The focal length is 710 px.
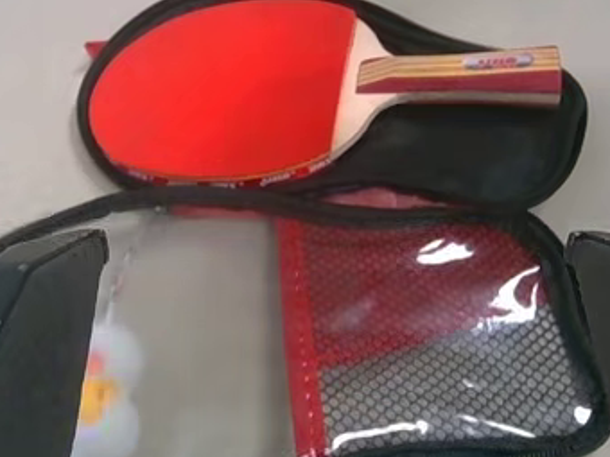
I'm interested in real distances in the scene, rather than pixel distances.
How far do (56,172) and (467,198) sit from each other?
21.4 centimetres

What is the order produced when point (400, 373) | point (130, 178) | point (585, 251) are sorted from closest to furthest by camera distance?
1. point (585, 251)
2. point (400, 373)
3. point (130, 178)

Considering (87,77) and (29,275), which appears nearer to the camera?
(29,275)

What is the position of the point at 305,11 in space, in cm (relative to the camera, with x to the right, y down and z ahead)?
(0.0, -12.4, 39.6)

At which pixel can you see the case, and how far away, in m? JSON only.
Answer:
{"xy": [479, 146], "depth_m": 0.326}

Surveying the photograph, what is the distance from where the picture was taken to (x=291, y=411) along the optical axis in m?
0.272

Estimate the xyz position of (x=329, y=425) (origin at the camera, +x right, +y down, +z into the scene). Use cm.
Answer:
(0.9, 7.3, 26.6)

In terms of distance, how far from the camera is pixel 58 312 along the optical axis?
0.083 meters

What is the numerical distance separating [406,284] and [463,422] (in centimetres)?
6.0

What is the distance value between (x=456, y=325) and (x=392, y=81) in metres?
0.130

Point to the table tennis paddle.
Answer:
[244,97]

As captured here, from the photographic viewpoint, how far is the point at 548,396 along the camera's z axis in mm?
263

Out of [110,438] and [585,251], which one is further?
[110,438]

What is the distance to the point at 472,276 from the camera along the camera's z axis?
0.962 feet

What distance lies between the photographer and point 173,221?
341 mm

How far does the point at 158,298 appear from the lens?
0.318 meters

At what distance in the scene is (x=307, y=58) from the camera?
37.5 centimetres

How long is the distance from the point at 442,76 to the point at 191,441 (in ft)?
0.665

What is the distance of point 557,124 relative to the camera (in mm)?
329
